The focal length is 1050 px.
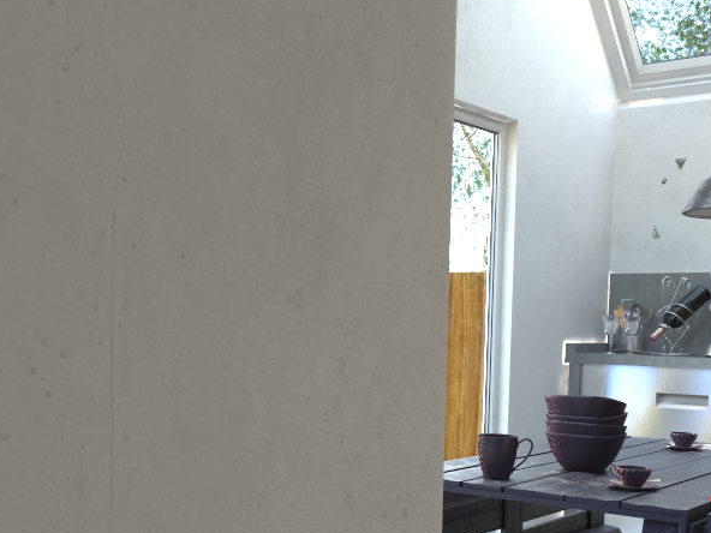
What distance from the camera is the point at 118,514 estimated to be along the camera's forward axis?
585 millimetres

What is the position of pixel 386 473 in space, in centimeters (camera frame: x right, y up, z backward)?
(2, -16, -82)

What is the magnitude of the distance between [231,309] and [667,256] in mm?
5499

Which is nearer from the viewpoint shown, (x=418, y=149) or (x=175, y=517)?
(x=175, y=517)

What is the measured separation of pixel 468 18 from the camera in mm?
4736

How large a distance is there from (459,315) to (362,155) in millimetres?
4057

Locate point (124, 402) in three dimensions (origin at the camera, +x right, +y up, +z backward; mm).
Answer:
(-133, -78, -592)

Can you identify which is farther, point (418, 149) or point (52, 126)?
point (418, 149)

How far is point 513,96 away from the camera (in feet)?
16.7

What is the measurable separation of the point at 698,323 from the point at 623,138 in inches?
42.4

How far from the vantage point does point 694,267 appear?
5.82 m

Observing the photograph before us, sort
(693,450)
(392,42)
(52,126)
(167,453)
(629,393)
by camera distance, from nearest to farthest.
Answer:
(52,126) → (167,453) → (392,42) → (693,450) → (629,393)

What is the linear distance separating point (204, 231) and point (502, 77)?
448cm

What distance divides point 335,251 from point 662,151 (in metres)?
5.46

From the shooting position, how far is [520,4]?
5139mm

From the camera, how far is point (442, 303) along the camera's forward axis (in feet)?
2.94

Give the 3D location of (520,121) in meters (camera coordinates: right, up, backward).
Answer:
(0.76, 0.65, -5.15)

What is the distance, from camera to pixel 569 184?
561 cm

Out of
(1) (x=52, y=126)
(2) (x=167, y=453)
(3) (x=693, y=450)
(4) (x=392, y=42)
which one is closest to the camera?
(1) (x=52, y=126)

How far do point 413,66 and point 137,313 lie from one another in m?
0.36

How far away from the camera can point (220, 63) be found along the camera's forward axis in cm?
67

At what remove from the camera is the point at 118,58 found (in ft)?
1.96

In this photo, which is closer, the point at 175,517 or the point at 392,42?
the point at 175,517
